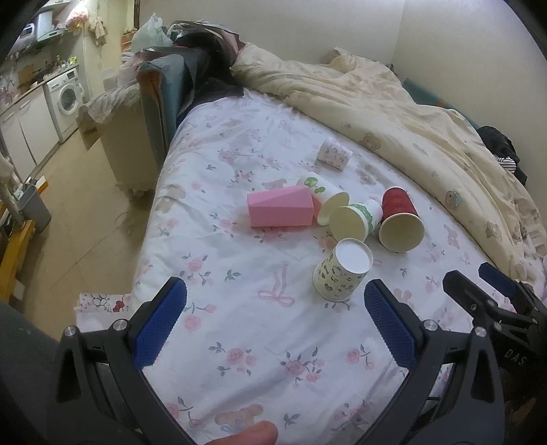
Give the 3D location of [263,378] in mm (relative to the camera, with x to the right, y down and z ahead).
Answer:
(-12, 176, 186)

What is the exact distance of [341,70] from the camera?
3.394 ft

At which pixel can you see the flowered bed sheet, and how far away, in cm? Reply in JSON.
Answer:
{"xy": [260, 345], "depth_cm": 21.4}

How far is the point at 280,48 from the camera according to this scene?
3.950 feet

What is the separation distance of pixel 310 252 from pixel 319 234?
1.63 inches

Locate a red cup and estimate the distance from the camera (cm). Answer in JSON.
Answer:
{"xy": [399, 219], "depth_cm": 31.1}

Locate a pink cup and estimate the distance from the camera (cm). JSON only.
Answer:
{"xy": [279, 206], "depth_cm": 30.9}

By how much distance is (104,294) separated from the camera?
1.515ft

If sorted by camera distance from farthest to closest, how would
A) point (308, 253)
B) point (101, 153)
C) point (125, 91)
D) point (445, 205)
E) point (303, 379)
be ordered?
1. point (101, 153)
2. point (125, 91)
3. point (445, 205)
4. point (308, 253)
5. point (303, 379)

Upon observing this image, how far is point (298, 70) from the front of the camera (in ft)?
3.391

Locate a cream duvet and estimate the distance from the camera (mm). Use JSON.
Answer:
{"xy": [393, 113], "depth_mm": 716}

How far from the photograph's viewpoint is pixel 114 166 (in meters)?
0.731

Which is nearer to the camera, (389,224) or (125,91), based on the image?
(389,224)

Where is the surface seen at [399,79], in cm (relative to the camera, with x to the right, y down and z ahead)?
(101.3, -113.3, 120.1)

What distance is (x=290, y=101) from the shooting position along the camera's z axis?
27.88 inches

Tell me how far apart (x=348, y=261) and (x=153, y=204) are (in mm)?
338

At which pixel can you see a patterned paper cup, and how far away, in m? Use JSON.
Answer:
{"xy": [342, 270], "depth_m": 0.236}

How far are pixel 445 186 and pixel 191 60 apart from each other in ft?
2.684

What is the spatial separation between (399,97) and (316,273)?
116.2cm

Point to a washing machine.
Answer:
(66, 96)

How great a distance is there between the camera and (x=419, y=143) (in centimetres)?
51.9

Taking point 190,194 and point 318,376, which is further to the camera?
point 190,194

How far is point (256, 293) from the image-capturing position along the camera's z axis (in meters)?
0.263
